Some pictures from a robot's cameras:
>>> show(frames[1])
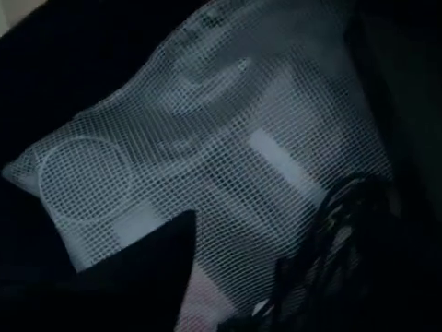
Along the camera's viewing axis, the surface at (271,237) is 22.4 cm out.
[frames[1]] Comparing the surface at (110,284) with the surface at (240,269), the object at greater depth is the surface at (240,269).
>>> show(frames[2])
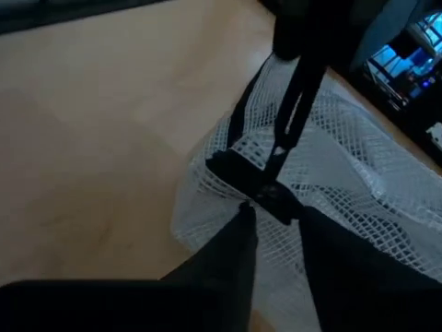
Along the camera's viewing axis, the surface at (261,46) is 36.4 cm out.
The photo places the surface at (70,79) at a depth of 18.1 cm.
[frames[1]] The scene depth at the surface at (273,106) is 22.0 cm.
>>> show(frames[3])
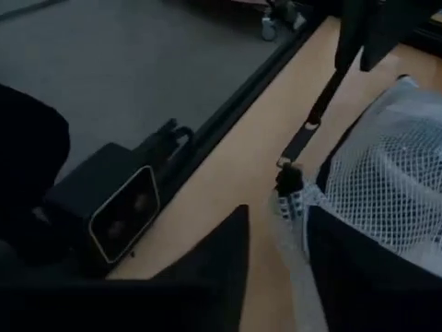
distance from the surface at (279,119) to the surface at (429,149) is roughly 12.1 cm
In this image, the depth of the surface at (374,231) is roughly 17.1 cm.
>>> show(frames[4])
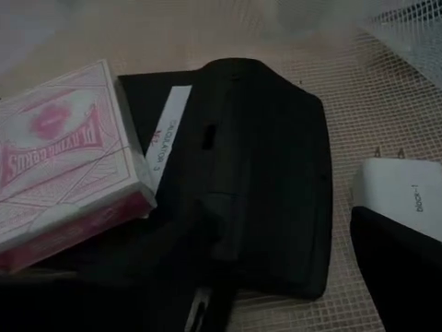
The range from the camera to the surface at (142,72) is 21.6 cm.
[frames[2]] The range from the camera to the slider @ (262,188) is 10.4 cm.
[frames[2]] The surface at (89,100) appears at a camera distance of 17.9 cm.
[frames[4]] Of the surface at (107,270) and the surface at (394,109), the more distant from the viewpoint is the surface at (394,109).
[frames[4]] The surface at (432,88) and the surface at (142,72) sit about 20.5 cm from each other.
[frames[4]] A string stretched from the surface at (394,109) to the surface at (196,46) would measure 15.0 cm.
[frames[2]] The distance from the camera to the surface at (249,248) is 7.8 cm.
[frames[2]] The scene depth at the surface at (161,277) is 13.9 cm.
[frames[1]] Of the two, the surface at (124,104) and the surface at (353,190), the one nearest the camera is the surface at (353,190).
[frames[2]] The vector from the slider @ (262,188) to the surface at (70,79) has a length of 14.0 cm.
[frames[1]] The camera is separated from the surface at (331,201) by 21.4 cm.
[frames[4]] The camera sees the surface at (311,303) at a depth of 12.9 cm.
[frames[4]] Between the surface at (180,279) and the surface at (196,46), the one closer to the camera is the surface at (180,279).
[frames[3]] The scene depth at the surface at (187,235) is 18.4 cm.
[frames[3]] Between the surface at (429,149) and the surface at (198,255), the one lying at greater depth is the surface at (429,149).
